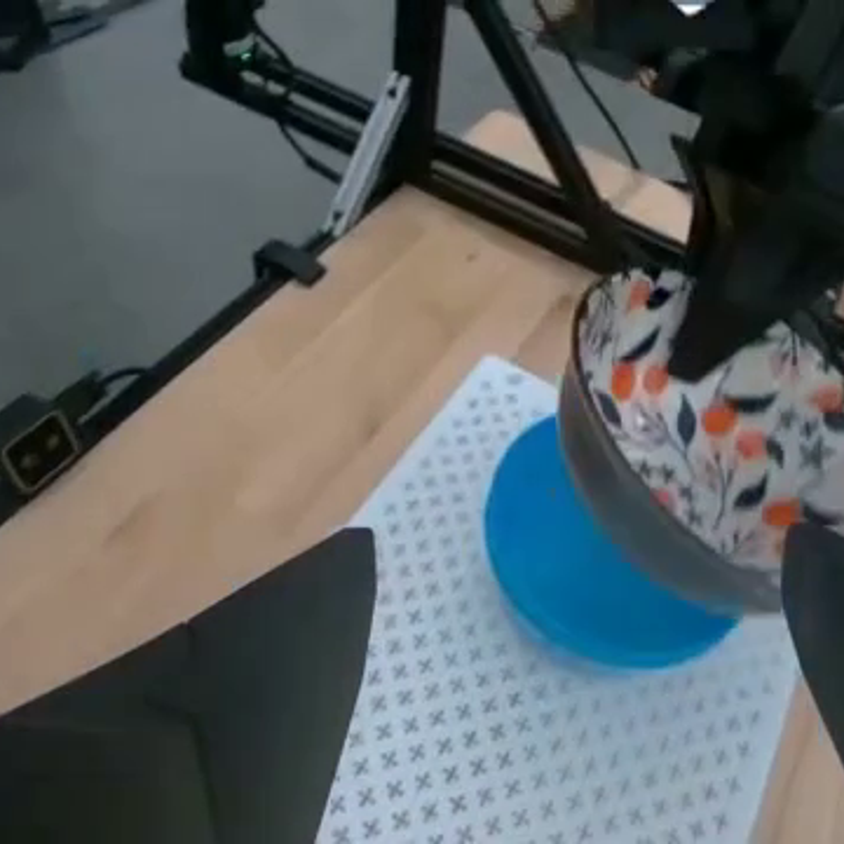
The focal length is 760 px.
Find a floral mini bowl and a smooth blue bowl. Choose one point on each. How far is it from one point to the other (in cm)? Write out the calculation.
Floral mini bowl: pixel (744, 453), depth ≈ 27.3 cm
Smooth blue bowl: pixel (636, 641), depth ≈ 29.8 cm
Gap in the image plane ≈ 8.2 cm
Depth gap = 29.8 - 27.3 = 2.5 cm
Straight-line distance = sqrt(gap in the image plane^2 + depth gap^2) = sqrt(8.2^2 + 2.5^2) = 8.6 cm
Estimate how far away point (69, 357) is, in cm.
156.6
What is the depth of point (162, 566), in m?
0.48
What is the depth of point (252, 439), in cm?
54.3
